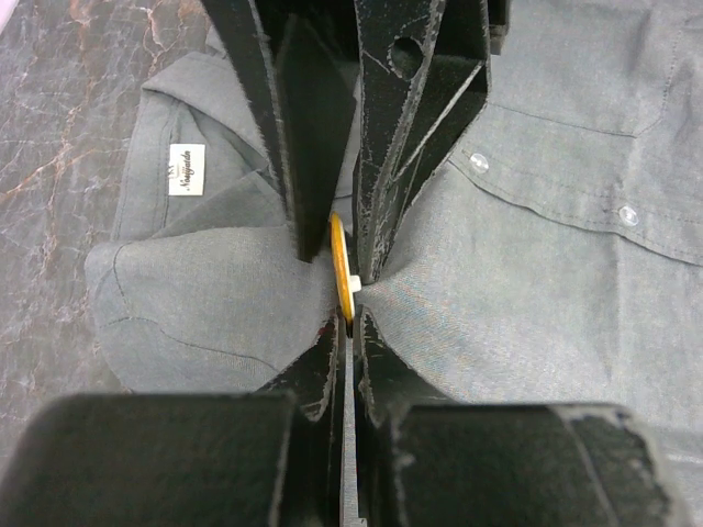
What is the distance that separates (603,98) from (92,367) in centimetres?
35.2

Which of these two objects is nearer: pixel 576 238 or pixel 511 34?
pixel 576 238

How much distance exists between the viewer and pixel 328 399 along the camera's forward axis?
0.077 m

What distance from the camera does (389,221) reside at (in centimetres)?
14.7

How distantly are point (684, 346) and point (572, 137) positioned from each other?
13.1cm

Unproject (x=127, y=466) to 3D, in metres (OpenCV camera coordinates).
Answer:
(-0.017, 0.015, 0.031)

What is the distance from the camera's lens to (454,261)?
0.613 ft

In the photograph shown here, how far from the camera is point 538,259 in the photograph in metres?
0.243

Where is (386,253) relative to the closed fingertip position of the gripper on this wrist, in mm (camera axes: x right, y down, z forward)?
(12, -23, 7)

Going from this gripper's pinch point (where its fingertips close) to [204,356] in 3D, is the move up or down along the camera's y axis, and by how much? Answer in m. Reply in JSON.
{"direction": "down", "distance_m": 0.024}

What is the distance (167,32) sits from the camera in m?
0.311

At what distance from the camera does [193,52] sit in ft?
0.994

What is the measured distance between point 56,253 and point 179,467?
31.1cm

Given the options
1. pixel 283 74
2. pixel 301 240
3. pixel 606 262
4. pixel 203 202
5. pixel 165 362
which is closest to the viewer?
pixel 283 74

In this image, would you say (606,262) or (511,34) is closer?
(606,262)

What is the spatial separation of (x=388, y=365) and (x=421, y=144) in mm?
65

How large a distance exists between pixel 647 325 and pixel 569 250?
5.6 cm

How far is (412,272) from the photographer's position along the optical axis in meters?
0.171

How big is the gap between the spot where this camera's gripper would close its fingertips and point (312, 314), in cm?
4.0

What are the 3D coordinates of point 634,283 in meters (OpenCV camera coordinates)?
(0.151, 0.010, 0.234)

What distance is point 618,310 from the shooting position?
0.231 metres

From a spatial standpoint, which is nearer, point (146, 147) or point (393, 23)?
point (393, 23)

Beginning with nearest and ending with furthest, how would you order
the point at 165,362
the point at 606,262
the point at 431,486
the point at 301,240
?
the point at 431,486, the point at 301,240, the point at 165,362, the point at 606,262

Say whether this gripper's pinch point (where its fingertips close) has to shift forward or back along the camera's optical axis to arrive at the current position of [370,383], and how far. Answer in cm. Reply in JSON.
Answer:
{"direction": "back", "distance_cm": 6.4}

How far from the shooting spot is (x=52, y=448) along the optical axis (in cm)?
3.2

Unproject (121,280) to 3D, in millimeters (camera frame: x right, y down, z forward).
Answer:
(-116, 8, 210)

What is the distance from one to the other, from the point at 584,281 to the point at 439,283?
111mm
